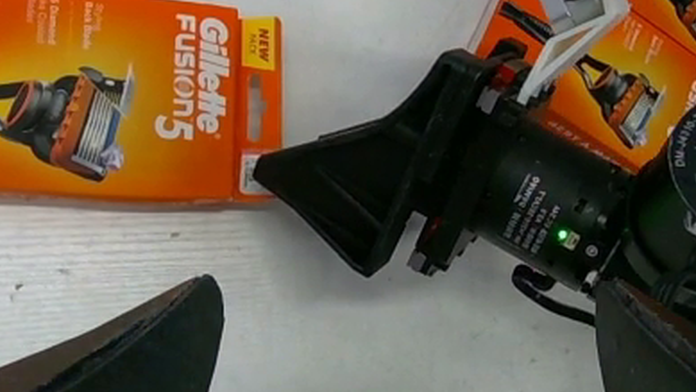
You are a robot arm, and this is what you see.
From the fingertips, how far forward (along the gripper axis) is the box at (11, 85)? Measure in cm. Roughly 15.3 centimeters.
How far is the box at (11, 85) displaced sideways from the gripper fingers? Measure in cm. 18.4 centimeters left.
